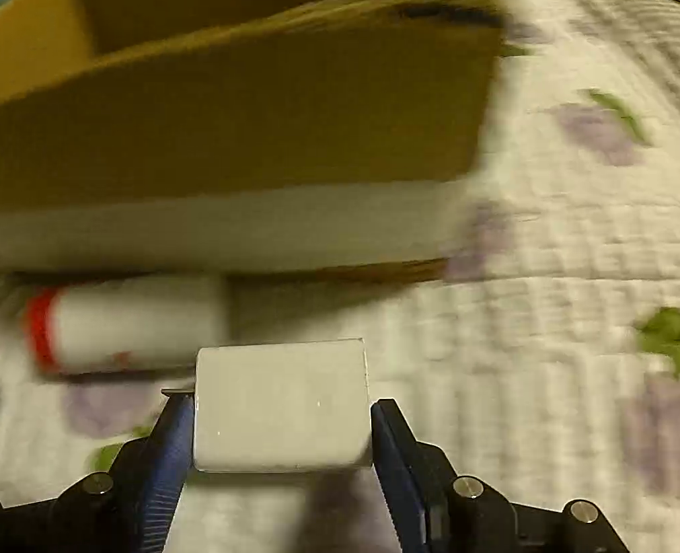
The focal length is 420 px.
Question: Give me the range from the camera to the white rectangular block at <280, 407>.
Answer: Maybe 10.9 centimeters.

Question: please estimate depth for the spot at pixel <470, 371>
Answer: It's 12.9 centimeters away.

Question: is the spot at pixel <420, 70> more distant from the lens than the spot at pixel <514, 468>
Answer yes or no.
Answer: no

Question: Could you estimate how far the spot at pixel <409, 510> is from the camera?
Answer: It's 7.4 centimeters away.

